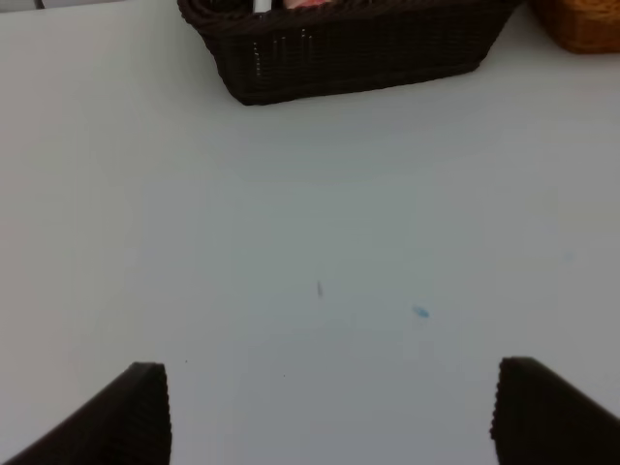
Prompt: Which is nearer to us in this shot, the spot at (x=517, y=409) or the spot at (x=180, y=264)?
Response: The spot at (x=517, y=409)

Prompt: Which is nearest the camera out of the spot at (x=276, y=62) and the spot at (x=593, y=362)?
Response: The spot at (x=593, y=362)

Prompt: Can you tell if the spot at (x=502, y=119) is more than 80 centimetres away from the camera? Return a boolean.
Response: False

Prompt: If you measured straight from the spot at (x=389, y=322) to the spot at (x=593, y=362) with a ruler, what would you get?
Response: 13.6 centimetres

Prompt: How far does the spot at (x=295, y=77) lie from the point of view of this shot?
Response: 51.1 centimetres

Prompt: Find the distance between the spot at (x=389, y=322) and the camera.
Response: 40.9 centimetres

